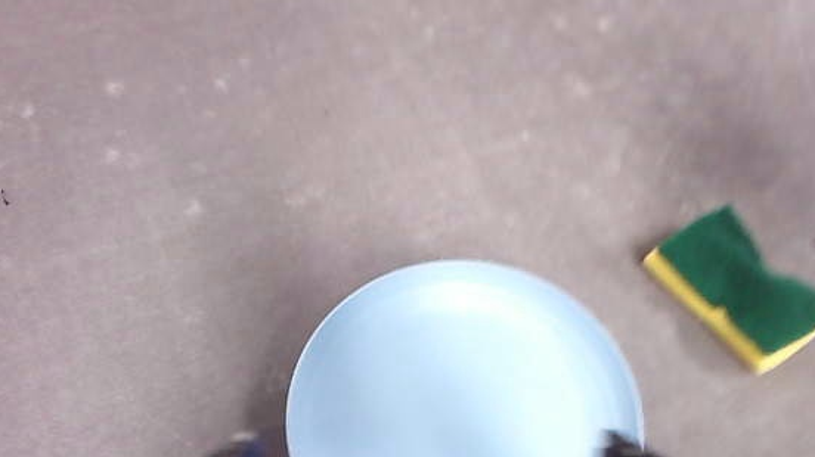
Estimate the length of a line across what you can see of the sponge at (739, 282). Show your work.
Actual span ≈ 10.1 cm
Edges: (682, 229), (804, 344)
Span in the image = √((804 − 682)² + (344 − 229)²) = 168 px
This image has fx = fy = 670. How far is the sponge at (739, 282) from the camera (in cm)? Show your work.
Distance = focal length × actual span ÷ span in the image = 670 × 10.1 ÷ 168 = 40.3 cm
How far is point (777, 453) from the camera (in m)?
0.401
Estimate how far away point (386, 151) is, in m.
0.509
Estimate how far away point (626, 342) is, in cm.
43.4
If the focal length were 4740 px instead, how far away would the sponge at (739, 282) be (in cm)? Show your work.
Distance = focal length × actual span ÷ span in the image = 4740 × 10.1 ÷ 168 = 285.0 cm
